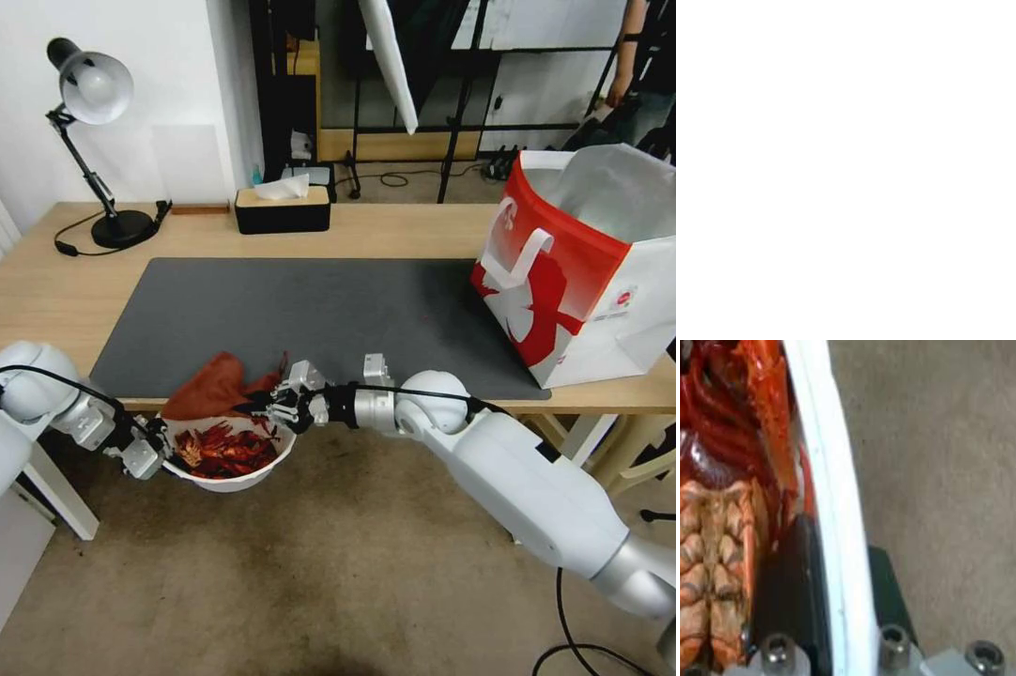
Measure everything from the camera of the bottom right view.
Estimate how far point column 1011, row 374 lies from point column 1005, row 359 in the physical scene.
0.020 m.

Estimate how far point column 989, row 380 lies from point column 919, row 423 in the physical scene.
0.115 m.

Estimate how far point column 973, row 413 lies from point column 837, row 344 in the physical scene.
0.236 m.

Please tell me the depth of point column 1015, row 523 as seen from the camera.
0.715 m.

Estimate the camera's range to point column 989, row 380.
0.718 m.

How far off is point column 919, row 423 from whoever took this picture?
0.735 m.

